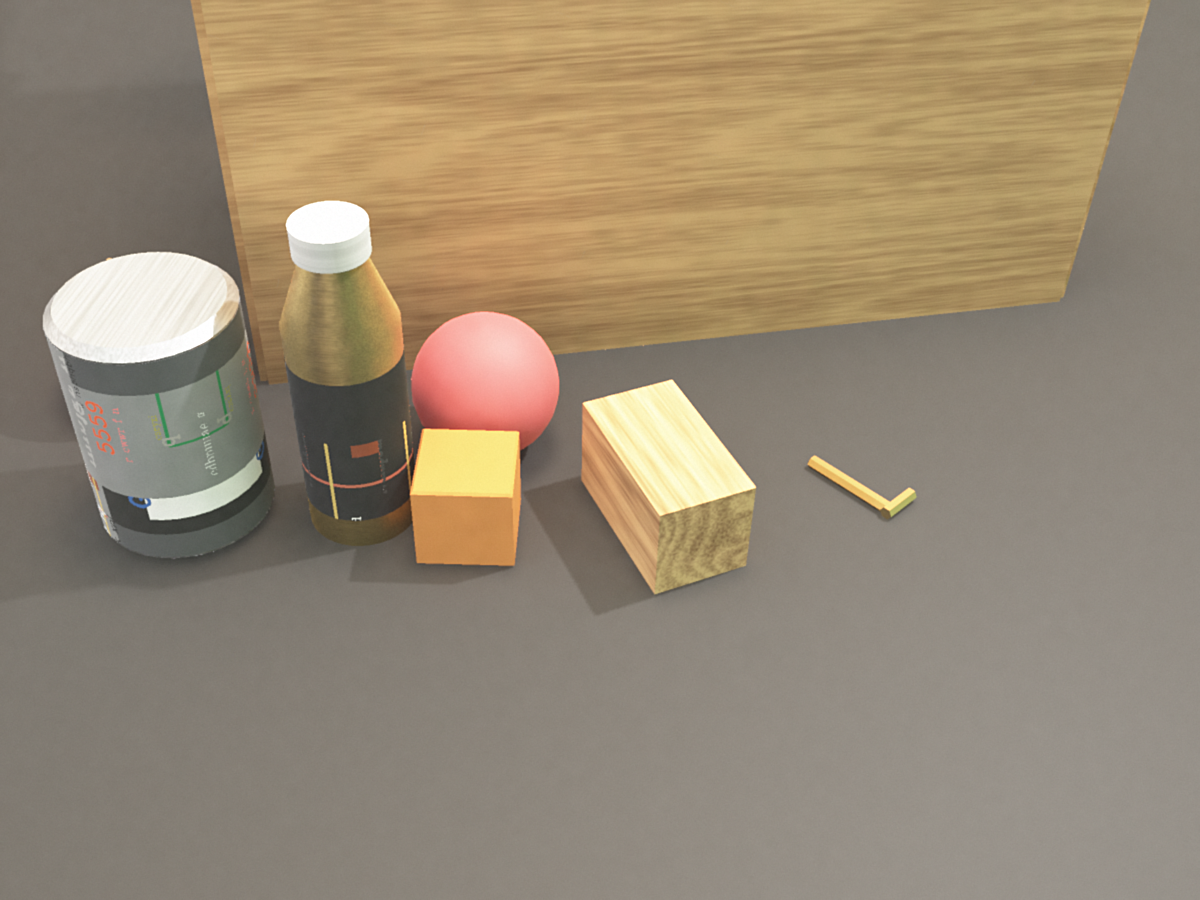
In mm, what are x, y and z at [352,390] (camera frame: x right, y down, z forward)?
(-96, -23, 518)

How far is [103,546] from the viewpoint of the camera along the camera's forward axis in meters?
0.569

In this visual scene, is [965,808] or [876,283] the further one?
[876,283]

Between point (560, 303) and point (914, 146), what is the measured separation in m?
0.187

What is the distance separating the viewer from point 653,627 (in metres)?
0.540

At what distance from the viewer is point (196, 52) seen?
3.099 feet

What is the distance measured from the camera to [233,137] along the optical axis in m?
0.570

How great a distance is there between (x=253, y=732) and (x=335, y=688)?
0.114 ft

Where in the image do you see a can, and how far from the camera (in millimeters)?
[163,401], 507 millimeters

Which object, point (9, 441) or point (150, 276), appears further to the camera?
point (9, 441)

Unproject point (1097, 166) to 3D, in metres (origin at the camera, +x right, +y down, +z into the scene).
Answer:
(0.251, -0.143, 0.672)

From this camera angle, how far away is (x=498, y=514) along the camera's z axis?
0.544 metres

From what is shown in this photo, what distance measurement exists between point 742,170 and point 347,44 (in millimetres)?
193

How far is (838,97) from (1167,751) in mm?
317

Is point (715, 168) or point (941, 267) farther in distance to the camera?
point (941, 267)

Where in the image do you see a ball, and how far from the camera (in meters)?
[486, 377], 0.571 meters

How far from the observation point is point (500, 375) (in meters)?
0.572

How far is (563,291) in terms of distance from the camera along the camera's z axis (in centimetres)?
65.6

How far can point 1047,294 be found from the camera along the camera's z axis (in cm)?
72.1
